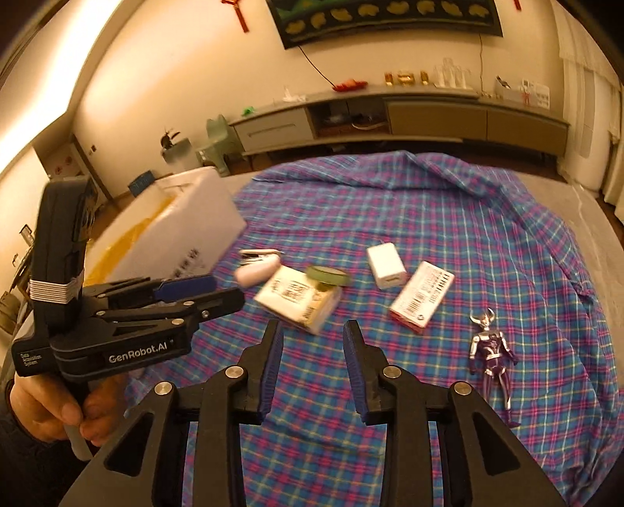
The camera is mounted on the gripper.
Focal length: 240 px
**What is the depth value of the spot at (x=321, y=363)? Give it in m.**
0.208

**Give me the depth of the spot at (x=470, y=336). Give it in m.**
0.179

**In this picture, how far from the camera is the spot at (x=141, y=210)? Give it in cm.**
40.0

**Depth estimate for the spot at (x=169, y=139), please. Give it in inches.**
74.9

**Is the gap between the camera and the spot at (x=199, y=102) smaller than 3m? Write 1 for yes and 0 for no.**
1

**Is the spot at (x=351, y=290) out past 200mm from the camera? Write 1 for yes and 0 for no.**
1

